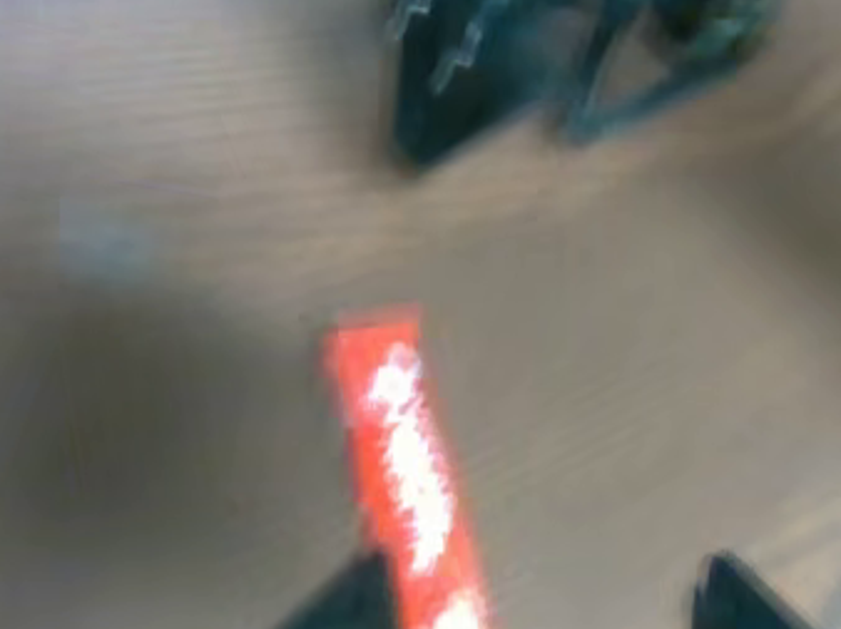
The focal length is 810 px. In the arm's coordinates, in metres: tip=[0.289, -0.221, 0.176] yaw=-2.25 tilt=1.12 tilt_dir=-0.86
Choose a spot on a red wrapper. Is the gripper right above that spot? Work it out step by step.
Red wrapper: at (419, 523)
Spot straight below the gripper: below the image
Error right in the image ≈ 0.022 m
Error up in the image ≈ 0.076 m
Image right, in the arm's axes = (cos(yaw), sin(yaw)) = (cos(-2.25), sin(-2.25)) = (-0.628, -0.778)
Image up, in the arm's axes = (-sin(yaw), cos(yaw)) = (0.778, -0.628)
Move = error right * image right + error up * image up = 0.022 * (-0.628, -0.778) + 0.076 * (0.778, -0.628) = (0.045, -0.065) m
New position = tip + move = (0.289, -0.221) + (0.045, -0.065) = (0.334, -0.286) m
Length of the move = sqrt(0.045^2 + (-0.065)^2) = 0.079 m
Lined up (within 0.02 m)? 0.079 >= 0.02, so no
